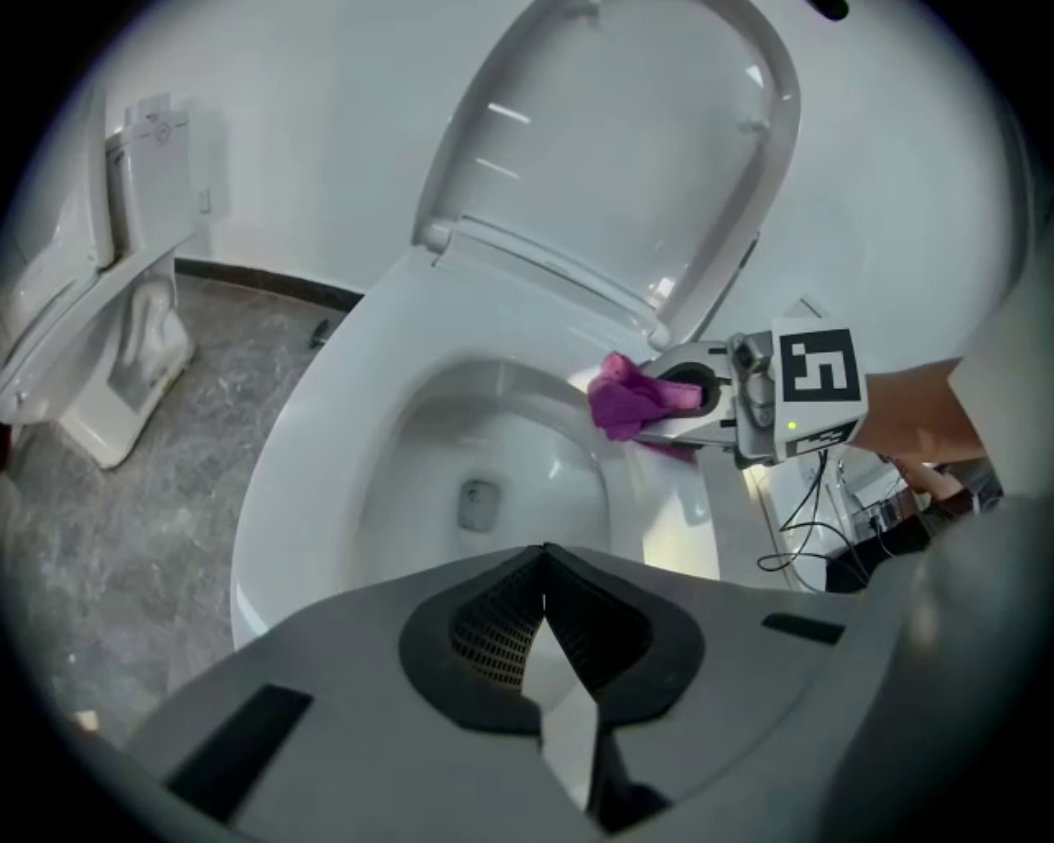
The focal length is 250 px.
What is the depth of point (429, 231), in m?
0.247
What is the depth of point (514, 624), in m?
0.083
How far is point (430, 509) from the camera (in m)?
0.386
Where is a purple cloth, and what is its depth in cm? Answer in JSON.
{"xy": [624, 395], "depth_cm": 19.6}
